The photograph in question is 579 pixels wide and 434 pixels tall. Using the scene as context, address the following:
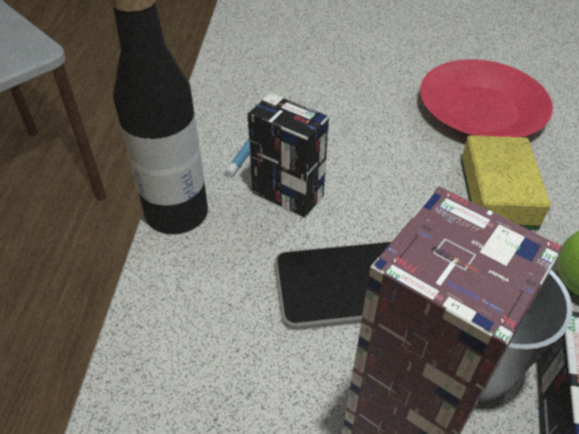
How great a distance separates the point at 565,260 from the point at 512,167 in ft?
0.374

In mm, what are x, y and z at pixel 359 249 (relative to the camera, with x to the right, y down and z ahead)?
(63, 29, 529)

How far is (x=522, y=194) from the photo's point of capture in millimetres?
536

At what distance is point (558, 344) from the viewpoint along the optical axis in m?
0.415

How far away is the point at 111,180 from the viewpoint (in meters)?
1.713

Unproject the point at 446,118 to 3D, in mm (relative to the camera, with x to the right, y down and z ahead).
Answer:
(172, -108, 644)

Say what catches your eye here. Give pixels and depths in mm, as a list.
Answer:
- sponge [505,179]: 550 mm
- box [441,316]: 259 mm
- plate [486,99]: 685 mm

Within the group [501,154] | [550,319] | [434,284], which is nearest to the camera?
[434,284]

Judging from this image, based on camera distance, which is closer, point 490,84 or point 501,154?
point 501,154

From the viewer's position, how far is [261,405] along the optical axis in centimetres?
43.9

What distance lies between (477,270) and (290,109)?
287 millimetres

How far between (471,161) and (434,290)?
345 millimetres

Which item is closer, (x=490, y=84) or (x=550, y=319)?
(x=550, y=319)

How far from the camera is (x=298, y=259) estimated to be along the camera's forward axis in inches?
20.51

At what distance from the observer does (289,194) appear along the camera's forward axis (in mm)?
553

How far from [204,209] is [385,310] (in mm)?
302

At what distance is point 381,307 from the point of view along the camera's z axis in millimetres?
285

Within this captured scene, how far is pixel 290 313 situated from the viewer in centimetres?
48.3
